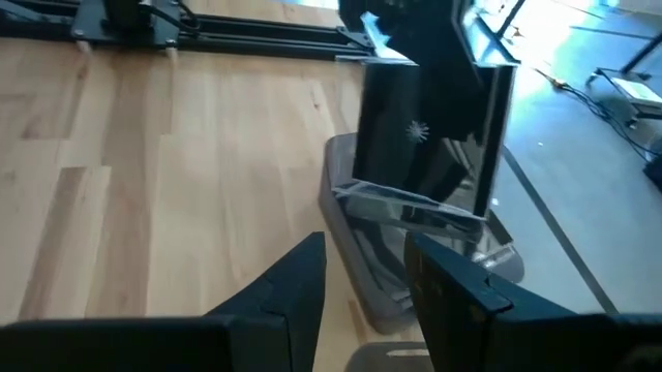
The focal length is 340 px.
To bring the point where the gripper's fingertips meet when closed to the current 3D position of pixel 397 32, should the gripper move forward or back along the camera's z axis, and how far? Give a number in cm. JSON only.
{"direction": "forward", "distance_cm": 13.2}

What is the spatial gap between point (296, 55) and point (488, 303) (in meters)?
0.553

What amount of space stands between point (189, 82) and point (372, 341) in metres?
0.403

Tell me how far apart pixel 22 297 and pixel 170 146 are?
0.634 ft

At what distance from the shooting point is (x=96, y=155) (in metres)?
0.361

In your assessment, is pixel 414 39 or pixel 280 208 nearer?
pixel 414 39

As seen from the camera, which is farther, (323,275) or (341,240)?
(341,240)

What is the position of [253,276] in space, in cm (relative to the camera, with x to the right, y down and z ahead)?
(-7.8, 8.7, 32.6)

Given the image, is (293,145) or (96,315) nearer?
(96,315)

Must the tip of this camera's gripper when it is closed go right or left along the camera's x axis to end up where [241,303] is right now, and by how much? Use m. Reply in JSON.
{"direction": "left", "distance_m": 0.028}

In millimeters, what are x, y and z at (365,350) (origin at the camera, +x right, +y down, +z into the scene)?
(28, 151, 307)

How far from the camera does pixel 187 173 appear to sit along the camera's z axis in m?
0.376

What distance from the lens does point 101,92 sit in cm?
41.3

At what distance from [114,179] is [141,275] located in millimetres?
115

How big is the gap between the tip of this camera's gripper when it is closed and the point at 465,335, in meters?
0.047

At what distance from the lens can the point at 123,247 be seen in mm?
312

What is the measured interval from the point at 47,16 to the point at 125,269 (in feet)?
1.277

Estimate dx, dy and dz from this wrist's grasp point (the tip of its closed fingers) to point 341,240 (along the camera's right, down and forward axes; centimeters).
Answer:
(-0.3, 3.7, 24.2)

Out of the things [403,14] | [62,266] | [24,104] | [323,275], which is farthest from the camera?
[24,104]

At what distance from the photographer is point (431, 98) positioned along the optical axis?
0.815ft

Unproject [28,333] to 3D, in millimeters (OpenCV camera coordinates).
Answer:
(-33, 16, 35)

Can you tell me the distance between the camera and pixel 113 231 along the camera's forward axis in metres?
0.318

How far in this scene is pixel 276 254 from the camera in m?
0.344

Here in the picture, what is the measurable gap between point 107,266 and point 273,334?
1.049ft

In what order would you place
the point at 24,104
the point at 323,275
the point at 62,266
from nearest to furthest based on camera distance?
the point at 323,275, the point at 62,266, the point at 24,104

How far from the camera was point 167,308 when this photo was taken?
0.955 ft

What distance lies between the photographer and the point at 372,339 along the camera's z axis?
316 millimetres
